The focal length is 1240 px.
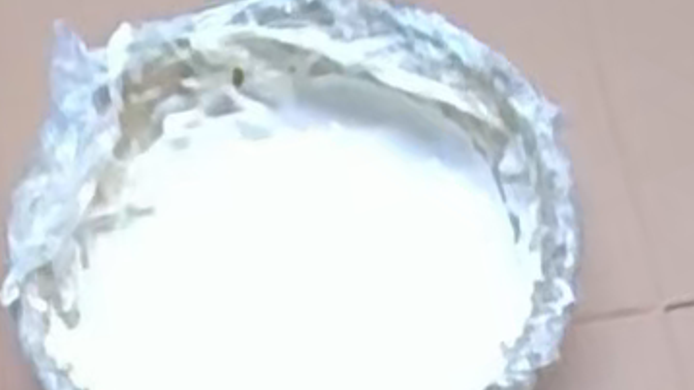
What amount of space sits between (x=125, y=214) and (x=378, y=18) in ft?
0.401

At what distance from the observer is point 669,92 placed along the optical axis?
0.523 m

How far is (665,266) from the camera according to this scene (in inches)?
19.21

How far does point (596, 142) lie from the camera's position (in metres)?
0.519

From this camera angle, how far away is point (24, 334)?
42.5cm

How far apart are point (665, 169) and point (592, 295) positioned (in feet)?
0.213

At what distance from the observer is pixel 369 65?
0.474 metres

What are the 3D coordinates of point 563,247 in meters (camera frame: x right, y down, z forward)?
(0.074, 0.018, 0.422)

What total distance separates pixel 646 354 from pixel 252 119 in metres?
0.183

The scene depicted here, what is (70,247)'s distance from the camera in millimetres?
450

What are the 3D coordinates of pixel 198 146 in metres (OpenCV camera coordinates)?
(-0.059, -0.019, 0.500)

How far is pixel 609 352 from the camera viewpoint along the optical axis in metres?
0.478

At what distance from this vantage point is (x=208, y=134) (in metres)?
0.502

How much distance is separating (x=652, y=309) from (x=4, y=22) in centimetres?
56.4

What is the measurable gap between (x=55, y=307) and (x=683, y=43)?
0.285 meters

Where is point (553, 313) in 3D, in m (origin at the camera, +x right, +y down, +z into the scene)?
(0.070, 0.040, 0.414)

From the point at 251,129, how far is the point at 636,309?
171 millimetres

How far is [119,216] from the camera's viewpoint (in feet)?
1.570
